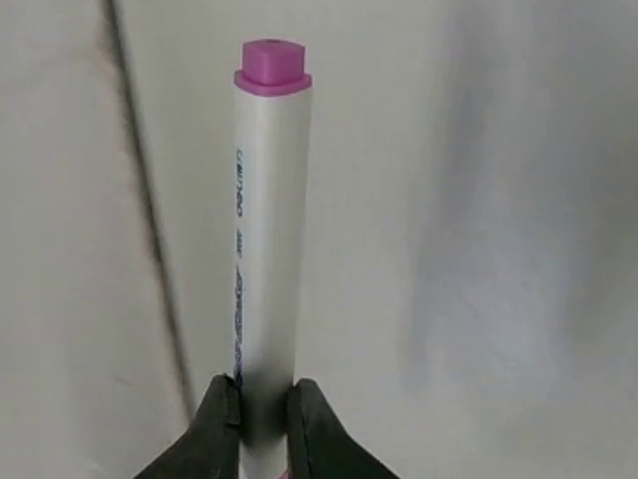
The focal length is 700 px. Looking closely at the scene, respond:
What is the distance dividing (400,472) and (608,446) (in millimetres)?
79

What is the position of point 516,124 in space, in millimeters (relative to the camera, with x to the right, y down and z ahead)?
(61, -35, 223)

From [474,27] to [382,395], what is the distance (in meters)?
0.133

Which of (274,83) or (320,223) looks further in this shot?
(320,223)

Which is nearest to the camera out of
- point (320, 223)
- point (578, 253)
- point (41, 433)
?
point (578, 253)

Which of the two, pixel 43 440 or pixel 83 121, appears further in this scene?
pixel 43 440

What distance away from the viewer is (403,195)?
0.815ft

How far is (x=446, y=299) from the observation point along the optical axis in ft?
0.802

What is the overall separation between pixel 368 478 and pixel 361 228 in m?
0.173

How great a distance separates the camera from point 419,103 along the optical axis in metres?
0.241

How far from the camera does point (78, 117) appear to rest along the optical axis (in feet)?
1.116

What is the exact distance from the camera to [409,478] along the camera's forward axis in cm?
26.2

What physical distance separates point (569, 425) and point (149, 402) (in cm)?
20.4

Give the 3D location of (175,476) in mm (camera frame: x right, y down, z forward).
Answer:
(-19, 32, 90)

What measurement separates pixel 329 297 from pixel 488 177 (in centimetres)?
7.9

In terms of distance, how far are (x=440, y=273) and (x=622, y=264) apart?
5.9cm

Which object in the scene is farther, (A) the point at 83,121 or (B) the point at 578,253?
(A) the point at 83,121

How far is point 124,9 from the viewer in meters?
0.317

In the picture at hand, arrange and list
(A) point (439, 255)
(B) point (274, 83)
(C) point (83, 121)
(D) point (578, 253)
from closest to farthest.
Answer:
(B) point (274, 83) < (D) point (578, 253) < (A) point (439, 255) < (C) point (83, 121)

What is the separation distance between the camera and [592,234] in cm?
21.4

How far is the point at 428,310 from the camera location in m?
0.249

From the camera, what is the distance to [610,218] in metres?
0.211

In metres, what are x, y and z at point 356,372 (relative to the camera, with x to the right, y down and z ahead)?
(0.014, 0.052, 0.270)
